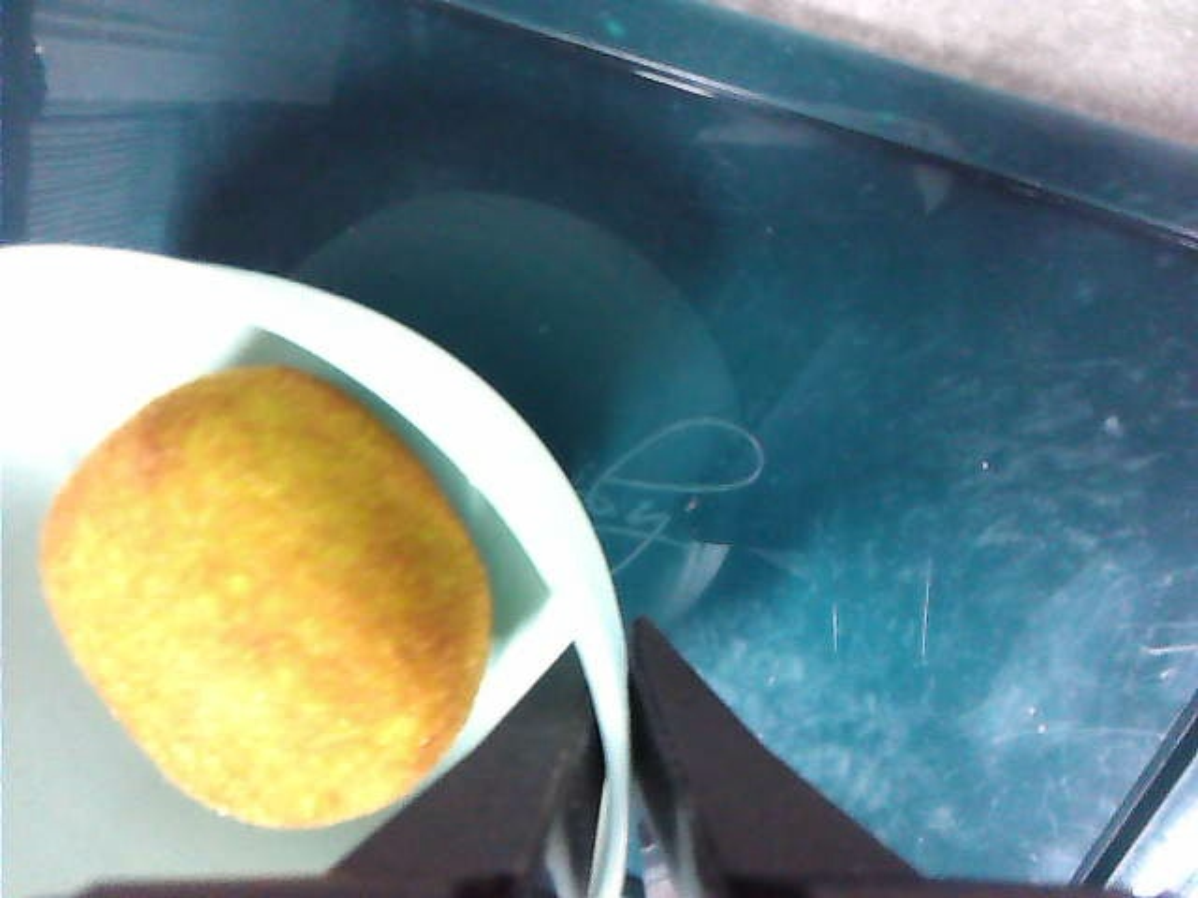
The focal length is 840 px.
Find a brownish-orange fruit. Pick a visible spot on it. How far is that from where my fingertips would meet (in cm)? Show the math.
Where the fingertips would meet: pixel (620, 649), depth ~ 12.3 cm
Brownish-orange fruit: pixel (264, 579), depth ~ 11.5 cm
Forward = object depth - fingertip depth = 11.5 - 12.3 = -0.8 cm
Right of the fingertips ~ -4.8 cm
Down from the fingertips ~ -1.2 cm
Total distance = sqrt(forward**2 + right**2 + down**2) = sqrt((-0.8)**2 + (-4.8)**2 + (-1.2)**2) = 5.0 cm
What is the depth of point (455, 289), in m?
0.137
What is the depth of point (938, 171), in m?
0.116
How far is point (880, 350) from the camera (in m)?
0.125
